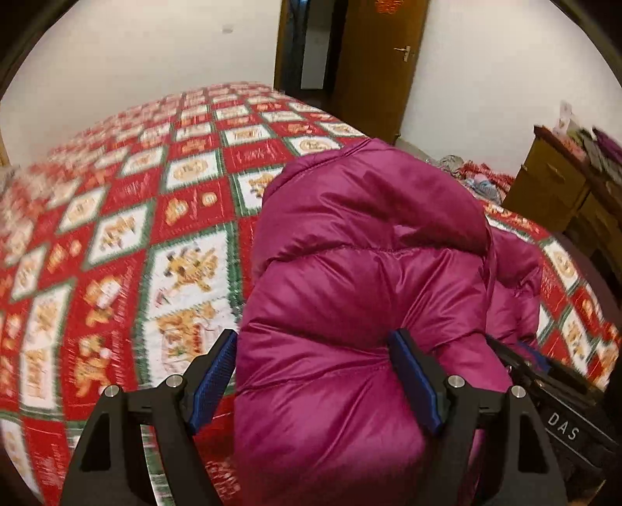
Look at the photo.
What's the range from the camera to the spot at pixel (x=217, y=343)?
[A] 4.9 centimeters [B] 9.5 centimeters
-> [B]
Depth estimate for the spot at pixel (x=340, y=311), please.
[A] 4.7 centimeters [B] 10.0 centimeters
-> [B]
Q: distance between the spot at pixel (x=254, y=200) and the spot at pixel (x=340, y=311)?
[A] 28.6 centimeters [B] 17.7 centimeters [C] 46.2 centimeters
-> [B]
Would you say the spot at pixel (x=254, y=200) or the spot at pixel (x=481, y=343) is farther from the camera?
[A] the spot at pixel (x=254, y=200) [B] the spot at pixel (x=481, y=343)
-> [A]
